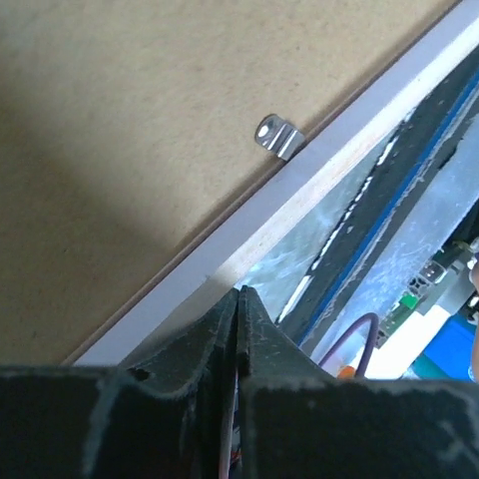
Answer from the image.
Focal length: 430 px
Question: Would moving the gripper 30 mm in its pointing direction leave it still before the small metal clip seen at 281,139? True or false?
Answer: false

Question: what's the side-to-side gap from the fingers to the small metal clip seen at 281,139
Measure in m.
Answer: 0.013 m right

